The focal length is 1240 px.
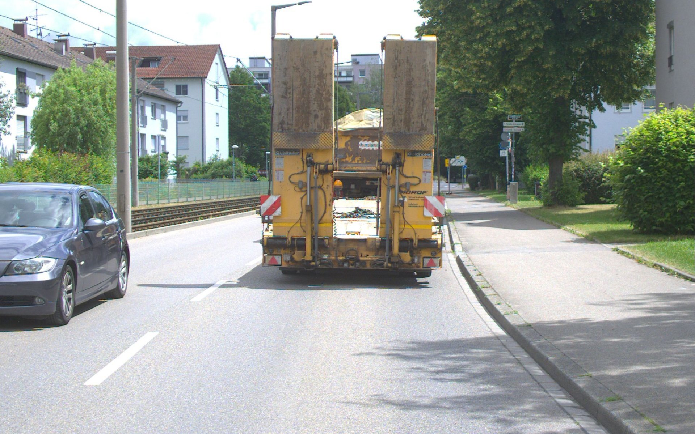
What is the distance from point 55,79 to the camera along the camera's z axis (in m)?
71.7

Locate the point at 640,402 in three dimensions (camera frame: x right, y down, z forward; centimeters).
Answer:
(189, 121, 796)

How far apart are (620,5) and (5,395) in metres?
37.4

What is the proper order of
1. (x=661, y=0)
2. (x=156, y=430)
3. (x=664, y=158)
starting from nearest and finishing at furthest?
(x=156, y=430)
(x=664, y=158)
(x=661, y=0)

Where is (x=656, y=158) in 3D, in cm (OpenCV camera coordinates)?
(636, -109, 2537)

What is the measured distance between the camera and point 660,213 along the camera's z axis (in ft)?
83.4

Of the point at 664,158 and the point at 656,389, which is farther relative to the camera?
the point at 664,158

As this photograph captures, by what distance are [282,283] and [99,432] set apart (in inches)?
390

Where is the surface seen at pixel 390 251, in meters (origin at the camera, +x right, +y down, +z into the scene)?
(0.62, 0.53, 16.93)

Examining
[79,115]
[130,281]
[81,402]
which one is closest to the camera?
[81,402]

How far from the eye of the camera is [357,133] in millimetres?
27853

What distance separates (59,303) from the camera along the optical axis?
40.7 ft

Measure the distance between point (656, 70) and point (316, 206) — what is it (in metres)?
31.9

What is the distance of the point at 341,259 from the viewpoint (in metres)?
16.9

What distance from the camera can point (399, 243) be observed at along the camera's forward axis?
54.7 feet

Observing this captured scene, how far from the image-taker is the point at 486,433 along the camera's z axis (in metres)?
7.53

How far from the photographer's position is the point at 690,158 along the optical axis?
24988 mm

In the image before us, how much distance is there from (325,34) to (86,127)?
53.8 metres

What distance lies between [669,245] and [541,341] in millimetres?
11067

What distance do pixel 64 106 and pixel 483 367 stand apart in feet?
201

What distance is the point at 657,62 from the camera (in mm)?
45124

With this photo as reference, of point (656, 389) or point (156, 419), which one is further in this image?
point (656, 389)

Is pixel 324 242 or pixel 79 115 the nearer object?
pixel 324 242
